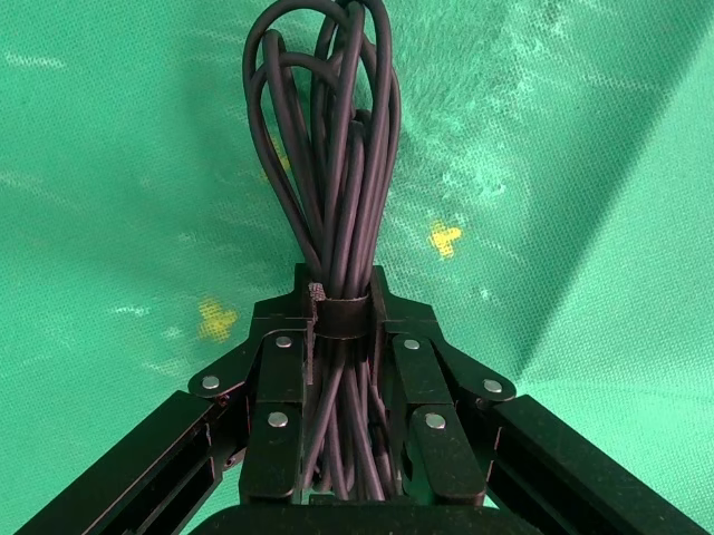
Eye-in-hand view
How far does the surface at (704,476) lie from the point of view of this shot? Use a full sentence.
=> In camera coordinates, the surface at (704,476) has a depth of 18.0 cm.
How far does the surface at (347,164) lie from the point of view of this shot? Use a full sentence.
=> In camera coordinates, the surface at (347,164) has a depth of 13.3 cm.
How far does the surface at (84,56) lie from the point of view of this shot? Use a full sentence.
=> In camera coordinates, the surface at (84,56) has a depth of 13.4 cm.
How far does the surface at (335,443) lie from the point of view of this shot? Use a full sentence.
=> In camera coordinates, the surface at (335,443) has a depth of 14.6 cm.
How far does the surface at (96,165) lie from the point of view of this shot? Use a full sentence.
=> In camera coordinates, the surface at (96,165) has a depth of 14.2 cm.
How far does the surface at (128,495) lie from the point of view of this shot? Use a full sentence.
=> In camera coordinates, the surface at (128,495) has a depth of 7.5 cm.
